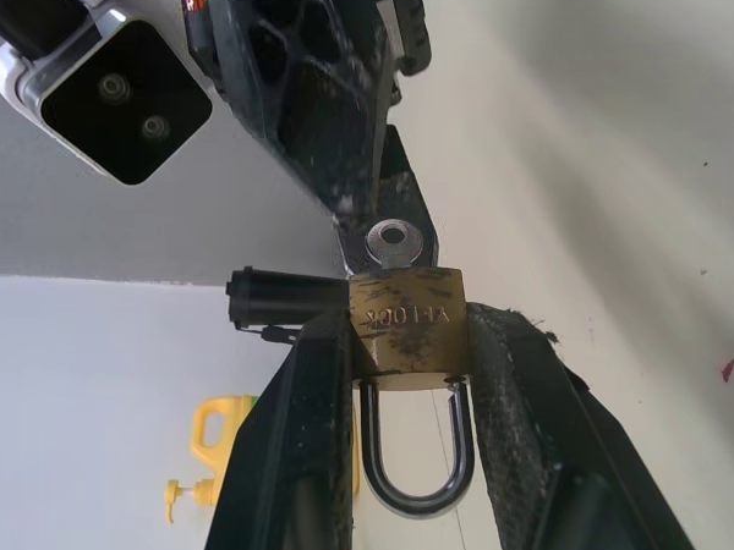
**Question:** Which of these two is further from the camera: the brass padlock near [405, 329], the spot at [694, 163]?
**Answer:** spot at [694, 163]

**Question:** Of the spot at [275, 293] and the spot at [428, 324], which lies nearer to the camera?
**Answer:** spot at [428, 324]

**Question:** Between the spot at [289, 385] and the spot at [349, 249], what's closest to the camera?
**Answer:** spot at [289, 385]

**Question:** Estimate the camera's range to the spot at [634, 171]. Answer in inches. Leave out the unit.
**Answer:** 6.6

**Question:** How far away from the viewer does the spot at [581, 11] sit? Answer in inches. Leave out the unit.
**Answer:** 8.0

